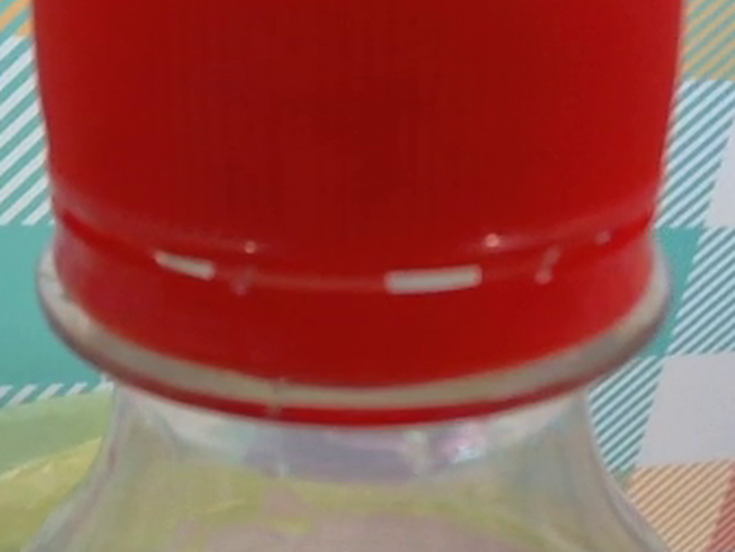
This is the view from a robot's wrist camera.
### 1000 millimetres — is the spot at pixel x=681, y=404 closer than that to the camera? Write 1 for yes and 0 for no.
1

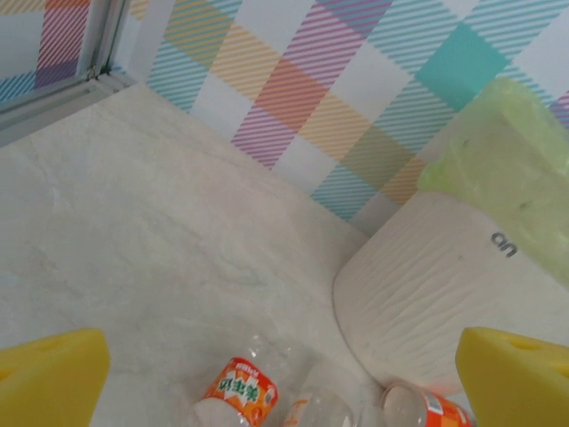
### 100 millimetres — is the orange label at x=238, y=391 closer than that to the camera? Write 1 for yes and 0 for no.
0

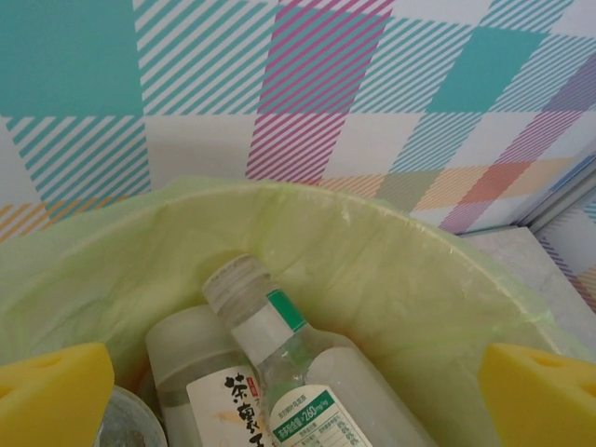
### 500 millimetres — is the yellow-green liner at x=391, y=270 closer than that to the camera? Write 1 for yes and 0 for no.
1

